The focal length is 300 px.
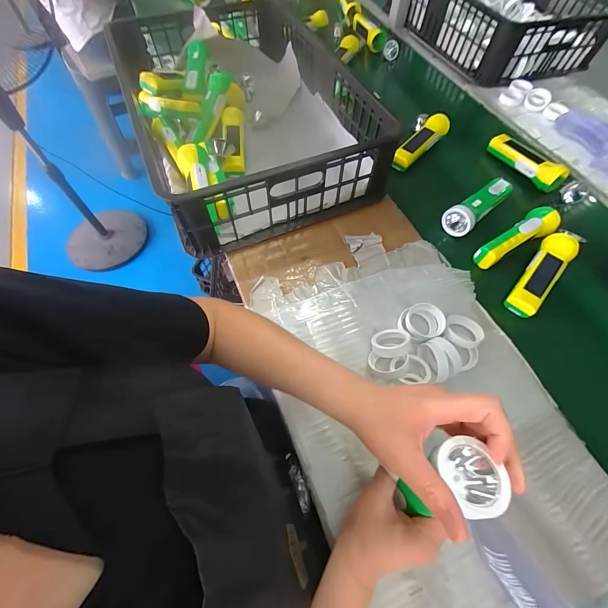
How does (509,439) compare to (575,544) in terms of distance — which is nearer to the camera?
(509,439)

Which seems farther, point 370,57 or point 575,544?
point 370,57

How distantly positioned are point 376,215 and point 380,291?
16.4 cm

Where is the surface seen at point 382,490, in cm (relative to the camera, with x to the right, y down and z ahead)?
(7.8, 18.4, 30.1)

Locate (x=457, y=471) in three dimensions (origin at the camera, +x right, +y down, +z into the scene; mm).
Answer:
(125, 136, 246)

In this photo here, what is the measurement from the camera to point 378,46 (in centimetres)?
92.3

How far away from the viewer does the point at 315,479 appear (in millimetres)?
365

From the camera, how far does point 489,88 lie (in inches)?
31.10

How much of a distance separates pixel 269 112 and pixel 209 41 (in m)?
0.195

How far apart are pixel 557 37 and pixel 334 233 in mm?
828

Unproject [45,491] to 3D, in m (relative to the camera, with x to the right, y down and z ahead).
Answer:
(-0.125, 0.091, 0.147)

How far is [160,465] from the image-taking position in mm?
195

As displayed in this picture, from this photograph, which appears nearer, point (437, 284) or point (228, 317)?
point (228, 317)

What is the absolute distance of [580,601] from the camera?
31.5 centimetres

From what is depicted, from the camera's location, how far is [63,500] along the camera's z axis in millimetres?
151

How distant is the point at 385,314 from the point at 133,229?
4.709ft

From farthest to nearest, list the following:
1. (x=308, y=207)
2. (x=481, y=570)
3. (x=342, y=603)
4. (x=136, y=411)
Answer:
(x=308, y=207), (x=481, y=570), (x=342, y=603), (x=136, y=411)

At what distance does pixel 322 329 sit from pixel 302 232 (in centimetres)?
19.0

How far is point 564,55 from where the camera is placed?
80.4 centimetres

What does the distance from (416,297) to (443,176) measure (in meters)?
0.385

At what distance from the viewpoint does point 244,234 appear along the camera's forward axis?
51.6cm

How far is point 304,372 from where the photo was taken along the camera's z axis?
299mm

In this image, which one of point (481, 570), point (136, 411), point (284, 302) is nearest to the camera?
point (136, 411)
